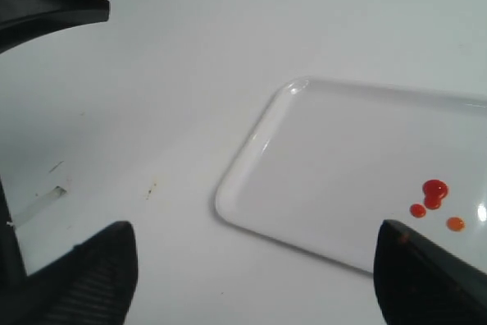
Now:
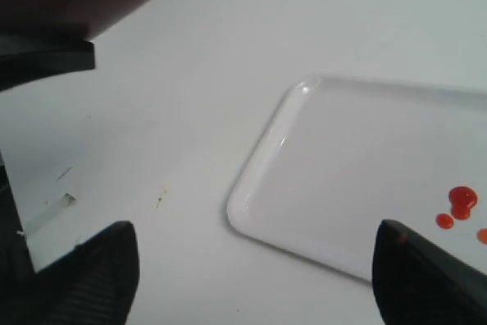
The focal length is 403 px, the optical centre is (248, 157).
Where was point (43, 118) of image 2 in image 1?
[32, 114]
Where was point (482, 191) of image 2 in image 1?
[452, 184]
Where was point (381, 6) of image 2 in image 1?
[363, 16]
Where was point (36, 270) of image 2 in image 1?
[26, 259]
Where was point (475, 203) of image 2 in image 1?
[445, 194]
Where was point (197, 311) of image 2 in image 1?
[187, 295]
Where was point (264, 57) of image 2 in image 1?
[252, 59]
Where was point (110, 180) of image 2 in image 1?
[101, 174]
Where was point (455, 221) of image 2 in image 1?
[427, 210]
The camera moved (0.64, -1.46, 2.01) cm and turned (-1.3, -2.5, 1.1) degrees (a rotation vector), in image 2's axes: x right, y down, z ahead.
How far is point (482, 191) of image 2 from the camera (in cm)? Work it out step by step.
In image 1: (452, 184)
Lens distortion: small
With the camera's turn undone = (452, 184) rotated by (1.3, 2.5, -1.1) degrees = (475, 171)
Disparity in y = 171 - 191 = -20 px
Pixels from centre = 171 - 157 = 14 px
Depth = (focal length × move down - pixels from centre × move ahead) / disparity = (403 × (-1.46) - 14 × 2.01) / (-20) = (-588.38 - 28.14) / (-20) = -616.52 / (-20) = 30.8 cm
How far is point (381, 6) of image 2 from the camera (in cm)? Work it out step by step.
In image 1: (363, 16)
Lens distortion: small
With the camera's turn undone = (363, 16) rotated by (1.3, 2.5, -1.1) degrees = (380, 1)
Disparity in y = 1 - 6 = -5 px, too small to triangulate
Depth by eye ≈ 48.7 cm
